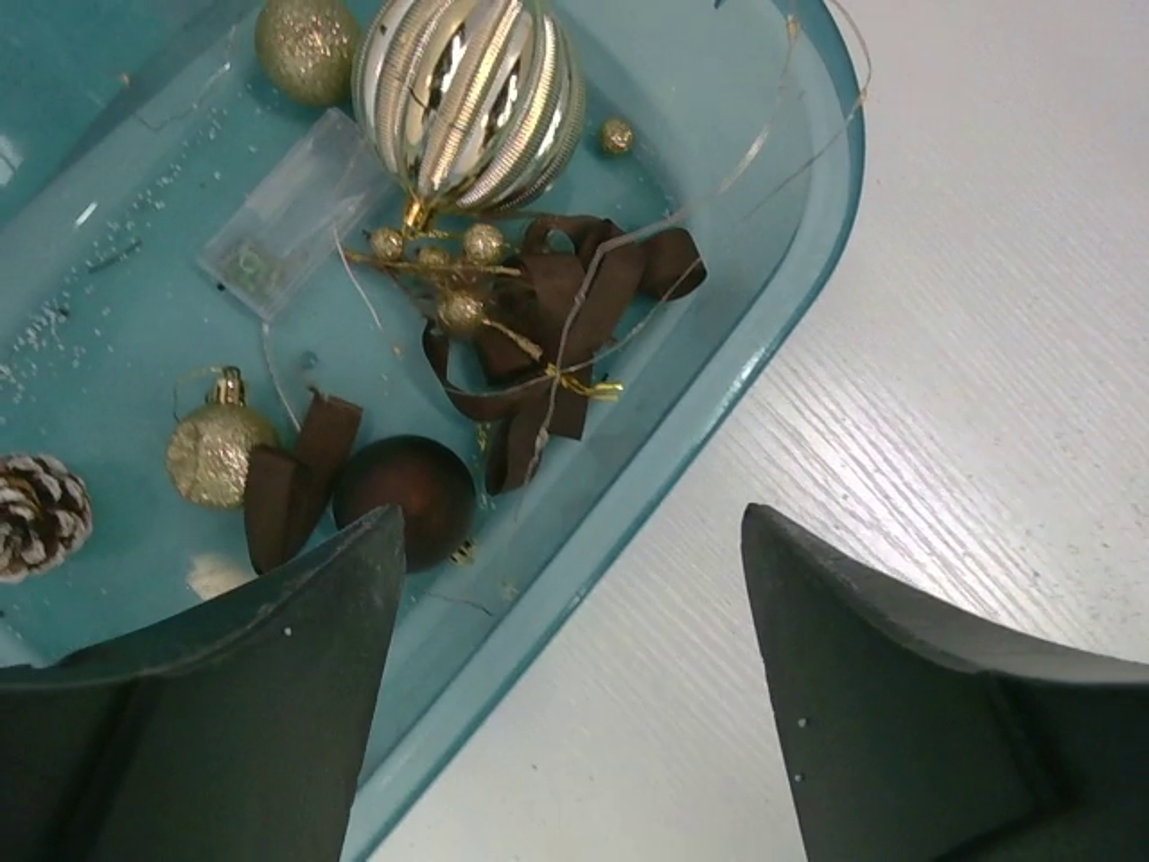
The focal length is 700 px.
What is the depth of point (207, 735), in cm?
7.0
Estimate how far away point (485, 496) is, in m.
0.265
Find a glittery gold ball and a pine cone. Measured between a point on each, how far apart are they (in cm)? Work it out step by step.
Glittery gold ball: pixel (216, 453), depth ~ 23.9 cm
Pine cone: pixel (36, 512), depth ~ 22.9 cm
Difference in the image plane ~ 5.8 cm
Depth difference = 23.9 - 22.9 = 1.0 cm
Straight-line distance = sqrt(difference in the image plane**2 + depth difference**2) = sqrt(5.8**2 + 1.0**2) = 5.9 cm
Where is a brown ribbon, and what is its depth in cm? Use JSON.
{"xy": [557, 315], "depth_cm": 23.7}
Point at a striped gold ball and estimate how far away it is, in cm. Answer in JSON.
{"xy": [471, 94], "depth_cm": 20.9}
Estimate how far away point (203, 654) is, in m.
0.073
